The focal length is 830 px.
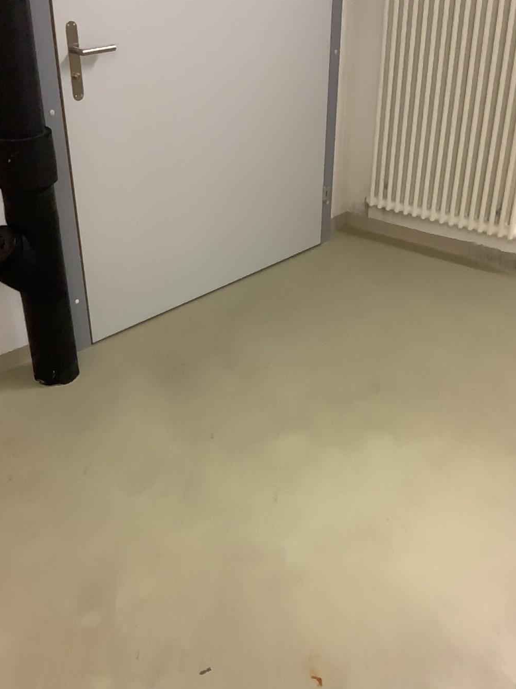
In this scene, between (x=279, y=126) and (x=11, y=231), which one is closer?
(x=11, y=231)

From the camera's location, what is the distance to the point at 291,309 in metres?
3.33

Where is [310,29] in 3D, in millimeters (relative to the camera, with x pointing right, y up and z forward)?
(212, 1271, 3405)

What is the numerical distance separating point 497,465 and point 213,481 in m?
0.84

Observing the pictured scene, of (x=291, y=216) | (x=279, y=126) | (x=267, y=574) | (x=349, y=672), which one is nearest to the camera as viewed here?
(x=349, y=672)

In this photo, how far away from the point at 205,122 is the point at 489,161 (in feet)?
3.96

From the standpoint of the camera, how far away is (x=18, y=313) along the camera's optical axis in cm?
280

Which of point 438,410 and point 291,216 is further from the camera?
point 291,216

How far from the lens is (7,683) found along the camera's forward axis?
1.75m

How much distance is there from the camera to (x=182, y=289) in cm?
333

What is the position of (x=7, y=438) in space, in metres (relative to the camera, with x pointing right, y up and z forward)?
(-0.77, -0.29, 2.54)

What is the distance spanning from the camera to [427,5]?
3.39 metres

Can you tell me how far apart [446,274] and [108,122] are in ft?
5.34

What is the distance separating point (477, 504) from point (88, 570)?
106 cm

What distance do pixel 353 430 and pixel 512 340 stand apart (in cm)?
87

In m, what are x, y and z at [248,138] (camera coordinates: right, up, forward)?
(-0.04, 0.82, 3.35)

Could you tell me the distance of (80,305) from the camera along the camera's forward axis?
116 inches

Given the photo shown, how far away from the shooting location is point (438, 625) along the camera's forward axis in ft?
6.24

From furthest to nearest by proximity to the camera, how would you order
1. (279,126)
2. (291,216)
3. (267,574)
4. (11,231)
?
(291,216)
(279,126)
(11,231)
(267,574)

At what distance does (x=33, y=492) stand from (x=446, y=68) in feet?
7.76

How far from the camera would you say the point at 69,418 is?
8.65 ft

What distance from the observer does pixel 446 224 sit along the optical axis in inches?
146
